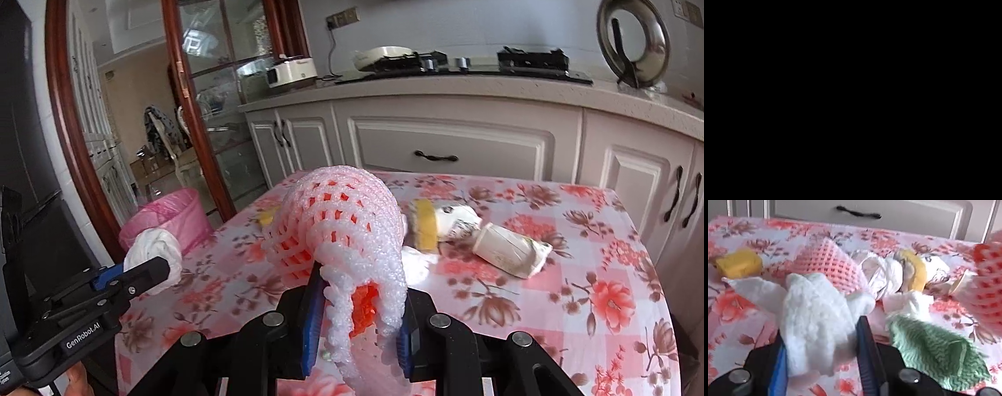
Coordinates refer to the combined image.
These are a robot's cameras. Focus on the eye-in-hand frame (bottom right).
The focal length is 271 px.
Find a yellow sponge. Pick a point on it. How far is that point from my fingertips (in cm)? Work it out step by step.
Where the fingertips would meet: at (824, 329), depth ~ 13.1 cm
Yellow sponge: at (738, 263), depth ~ 39.6 cm
Ahead = object depth - fingertip depth = 39.6 - 13.1 = 26.5 cm
Right of the fingertips ~ -13.1 cm
Down from the fingertips ~ -2.8 cm
Straight-line distance = sqrt(ahead**2 + right**2 + down**2) = sqrt(26.5**2 + (-13.1)**2 + (-2.8)**2) = 29.7 cm
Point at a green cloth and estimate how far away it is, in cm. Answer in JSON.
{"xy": [935, 357], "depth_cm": 28.0}
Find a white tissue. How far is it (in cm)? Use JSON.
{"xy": [815, 322], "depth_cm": 10.5}
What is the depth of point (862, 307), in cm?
12.1
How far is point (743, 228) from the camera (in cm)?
58.3
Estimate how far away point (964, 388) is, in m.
0.246
